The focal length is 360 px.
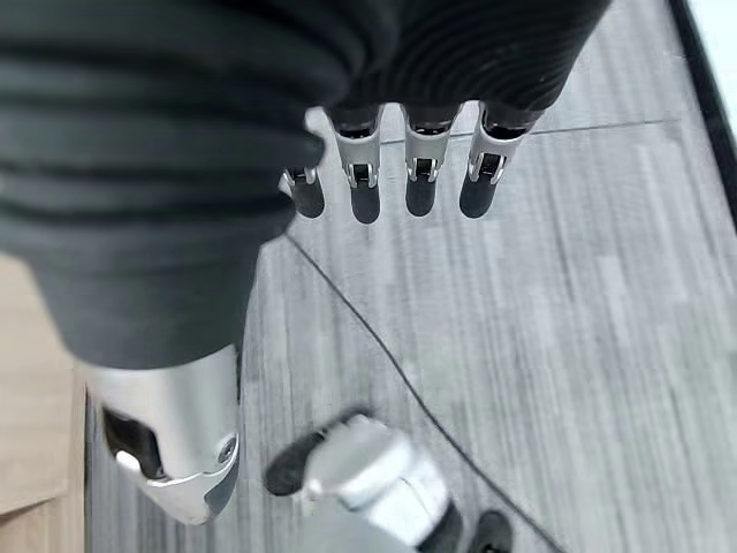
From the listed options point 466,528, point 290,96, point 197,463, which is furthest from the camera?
point 466,528

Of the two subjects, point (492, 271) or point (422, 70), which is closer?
point (422, 70)

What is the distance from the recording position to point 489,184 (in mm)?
155

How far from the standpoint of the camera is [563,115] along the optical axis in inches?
29.36

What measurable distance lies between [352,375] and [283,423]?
13.8 centimetres

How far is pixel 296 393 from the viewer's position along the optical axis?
0.614 meters

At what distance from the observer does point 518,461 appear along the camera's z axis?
1.960 feet

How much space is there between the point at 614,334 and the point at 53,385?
3.023 feet

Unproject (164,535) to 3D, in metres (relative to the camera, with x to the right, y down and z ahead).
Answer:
(-0.287, 0.371, 0.562)

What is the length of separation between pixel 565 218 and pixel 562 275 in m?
0.116

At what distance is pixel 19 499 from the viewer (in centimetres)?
47.2

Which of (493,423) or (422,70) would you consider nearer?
(422,70)

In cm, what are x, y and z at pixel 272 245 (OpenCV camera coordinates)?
(-14.5, -8.9, 67.3)

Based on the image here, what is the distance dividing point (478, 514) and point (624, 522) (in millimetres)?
236

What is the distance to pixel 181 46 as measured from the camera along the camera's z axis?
0.127 feet

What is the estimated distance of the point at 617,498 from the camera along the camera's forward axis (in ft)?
1.923

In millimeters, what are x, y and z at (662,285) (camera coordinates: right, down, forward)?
(573, -17, 668)

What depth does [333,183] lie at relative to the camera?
707 mm

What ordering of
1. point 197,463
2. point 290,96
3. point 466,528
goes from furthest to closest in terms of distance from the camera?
point 466,528, point 197,463, point 290,96

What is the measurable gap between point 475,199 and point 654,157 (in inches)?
32.30

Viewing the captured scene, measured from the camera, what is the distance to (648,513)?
580 mm

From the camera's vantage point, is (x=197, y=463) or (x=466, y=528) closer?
(x=197, y=463)

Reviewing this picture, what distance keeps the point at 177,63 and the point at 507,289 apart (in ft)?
2.275
